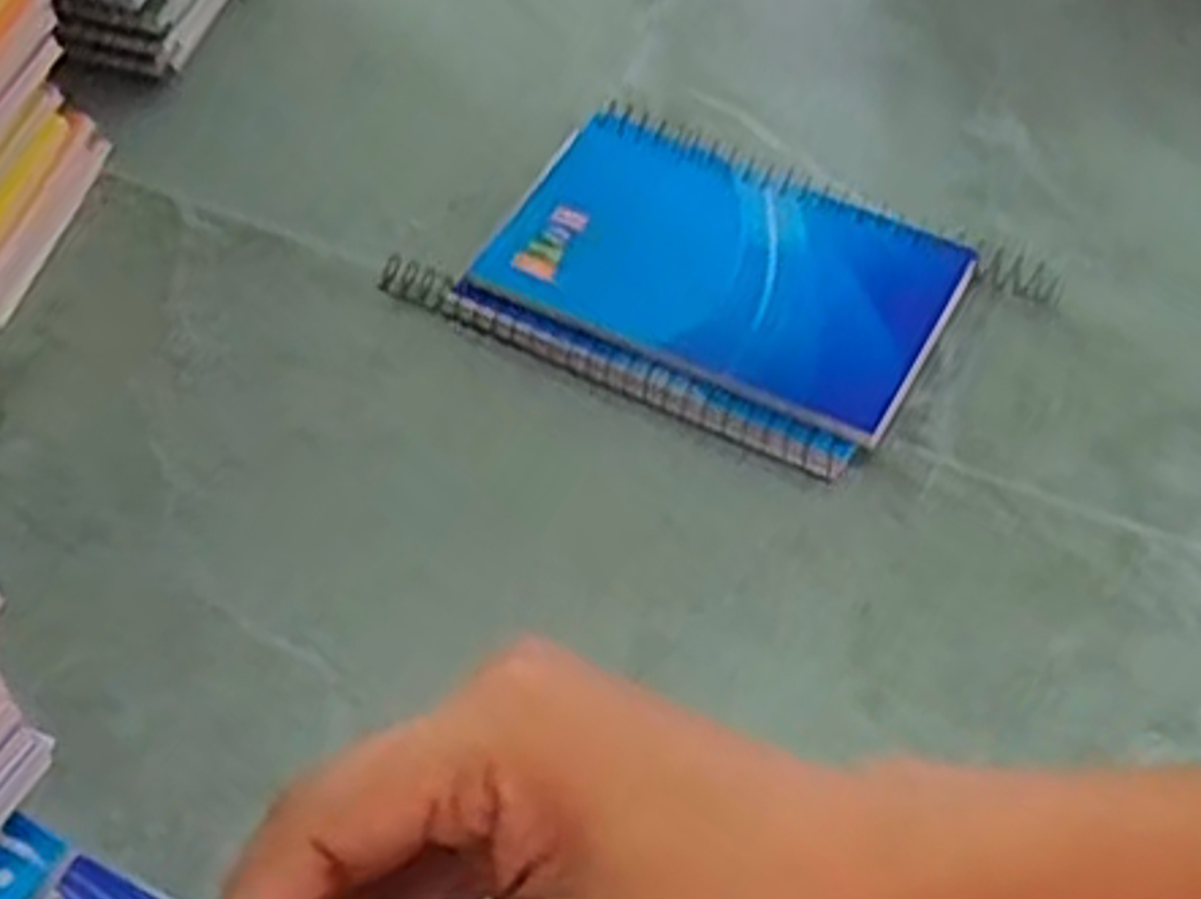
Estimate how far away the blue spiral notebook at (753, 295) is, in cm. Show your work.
Endpoints: (381, 278), (1048, 299)
Physical size ~ 19.9 cm
Size in pixels = sqrt((1048 - 381)**2 + (299 - 278)**2) = 667 px
Focal length ~ 1630 px
Distance = focal length * physical size / size in pixels = 1630 * 19.9 / 667 = 48.6 cm
